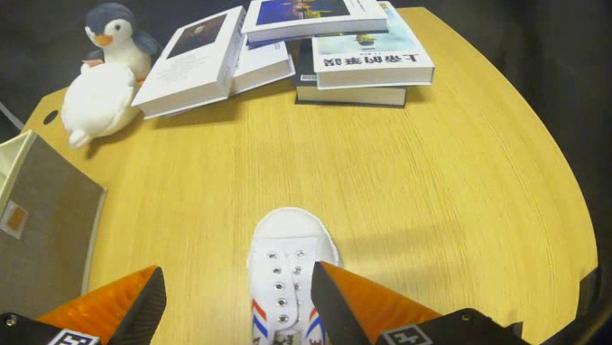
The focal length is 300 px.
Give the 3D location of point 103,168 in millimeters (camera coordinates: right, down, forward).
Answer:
(-336, -4, 412)

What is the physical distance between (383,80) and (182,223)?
13.26 inches

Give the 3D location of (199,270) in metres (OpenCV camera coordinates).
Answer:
(-0.117, 0.132, 0.308)

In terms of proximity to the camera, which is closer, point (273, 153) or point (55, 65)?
point (273, 153)

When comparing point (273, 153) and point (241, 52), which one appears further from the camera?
point (241, 52)

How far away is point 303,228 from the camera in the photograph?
0.275 m

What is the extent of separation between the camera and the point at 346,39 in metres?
0.409

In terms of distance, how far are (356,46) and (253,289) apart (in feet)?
1.248

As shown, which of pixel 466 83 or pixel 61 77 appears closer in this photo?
pixel 466 83

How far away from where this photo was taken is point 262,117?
42.6 cm

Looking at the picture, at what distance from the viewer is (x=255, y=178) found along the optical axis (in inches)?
14.55

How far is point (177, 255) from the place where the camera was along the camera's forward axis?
32.0 centimetres

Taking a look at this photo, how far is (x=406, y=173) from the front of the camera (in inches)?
13.66

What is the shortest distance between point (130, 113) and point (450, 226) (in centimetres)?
51.9

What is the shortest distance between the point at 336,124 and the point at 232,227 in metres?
0.207

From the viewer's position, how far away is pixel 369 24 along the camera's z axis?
40.6 cm

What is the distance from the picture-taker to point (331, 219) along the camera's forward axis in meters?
0.329

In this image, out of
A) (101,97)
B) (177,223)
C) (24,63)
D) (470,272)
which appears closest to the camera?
(470,272)

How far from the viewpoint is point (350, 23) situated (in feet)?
1.329

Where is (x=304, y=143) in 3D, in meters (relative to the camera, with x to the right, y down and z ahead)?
(-0.001, -0.044, 0.391)

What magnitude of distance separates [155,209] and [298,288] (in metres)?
0.237

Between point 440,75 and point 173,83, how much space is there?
0.425 m

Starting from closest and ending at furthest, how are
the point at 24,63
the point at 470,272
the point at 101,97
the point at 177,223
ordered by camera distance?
the point at 470,272
the point at 177,223
the point at 101,97
the point at 24,63
